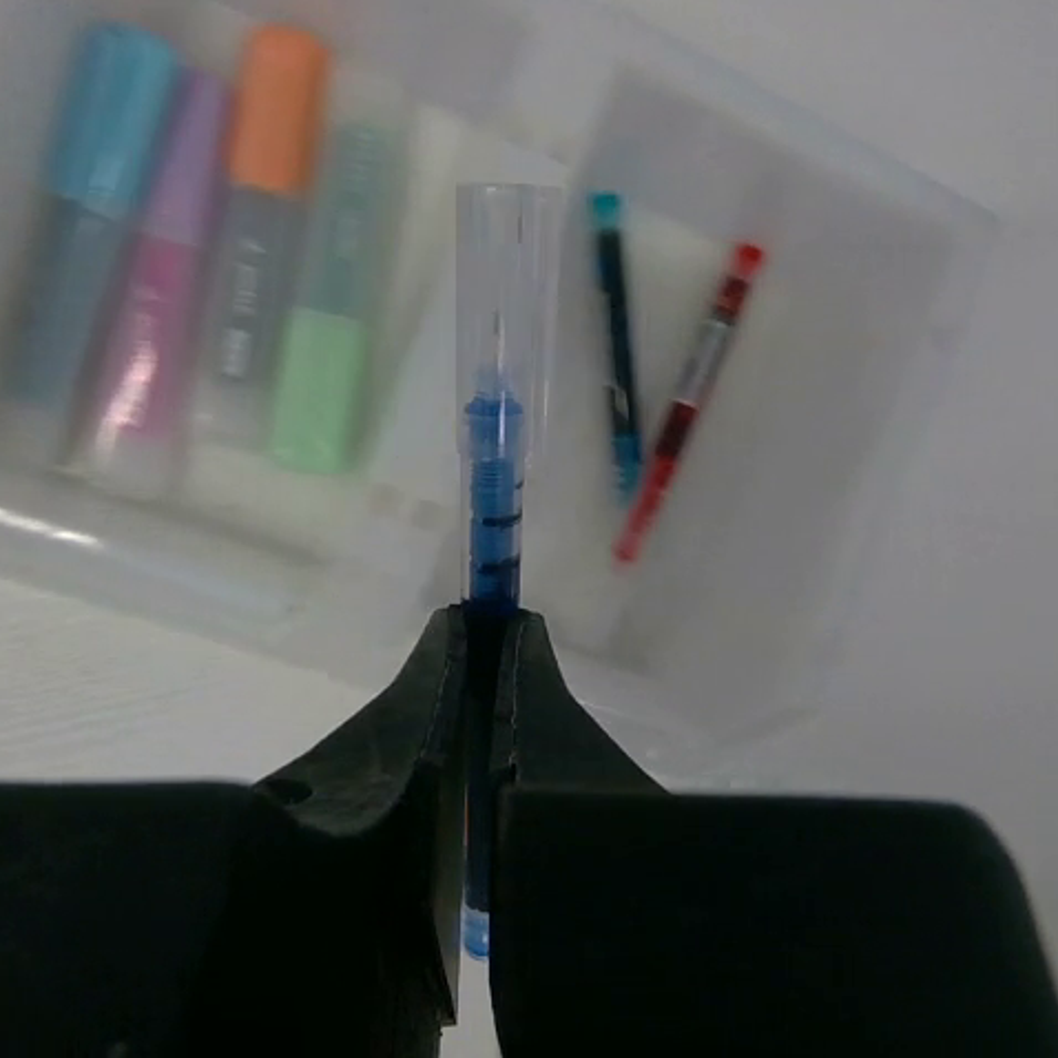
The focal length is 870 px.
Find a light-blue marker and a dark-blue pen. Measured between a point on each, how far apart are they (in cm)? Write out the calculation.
Light-blue marker: at (96, 195), depth: about 22.4 cm
Dark-blue pen: at (618, 326), depth: about 28.1 cm
Difference in the image plane: about 14.4 cm
Depth difference = 28.1 - 22.4 = 5.7 cm
Distance = sqrt(difference in the image plane^2 + depth difference^2) = sqrt(14.4^2 + 5.7^2) = 15.5 cm
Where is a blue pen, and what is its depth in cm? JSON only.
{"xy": [499, 472], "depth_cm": 13.6}
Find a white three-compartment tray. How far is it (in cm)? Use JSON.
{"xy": [817, 527], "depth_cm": 31.3}
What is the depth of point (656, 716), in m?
0.307
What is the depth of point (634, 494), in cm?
29.2
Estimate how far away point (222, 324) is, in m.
0.246
